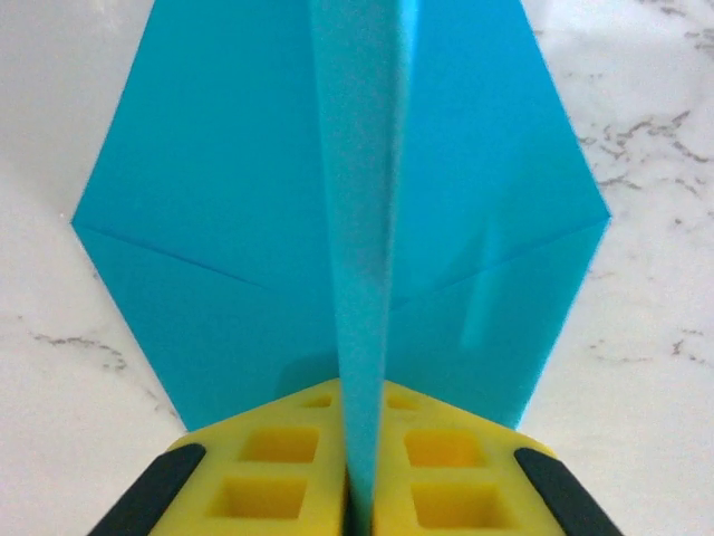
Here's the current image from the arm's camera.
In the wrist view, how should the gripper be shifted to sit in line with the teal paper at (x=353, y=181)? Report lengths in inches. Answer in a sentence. Move the gripper 0.1 inches to the left and 1.8 inches up.
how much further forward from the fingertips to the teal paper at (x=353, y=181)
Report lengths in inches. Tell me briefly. 0.6 inches.
